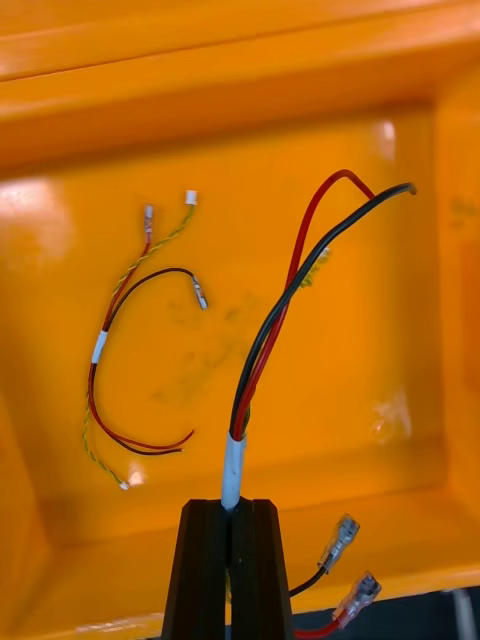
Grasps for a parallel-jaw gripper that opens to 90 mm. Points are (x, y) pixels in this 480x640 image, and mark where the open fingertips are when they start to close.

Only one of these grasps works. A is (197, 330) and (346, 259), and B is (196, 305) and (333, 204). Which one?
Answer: A

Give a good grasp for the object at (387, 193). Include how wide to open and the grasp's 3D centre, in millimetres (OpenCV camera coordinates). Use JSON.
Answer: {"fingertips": [[344, 185], [373, 235]], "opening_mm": 33, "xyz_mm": [72, -62, 224]}

